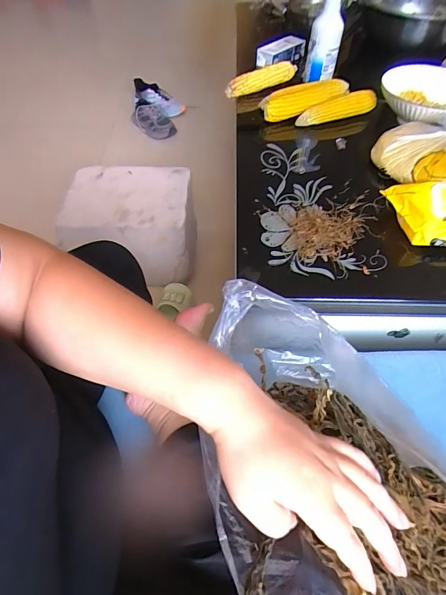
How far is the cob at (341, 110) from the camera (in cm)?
76.4
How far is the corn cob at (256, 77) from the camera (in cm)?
84.9
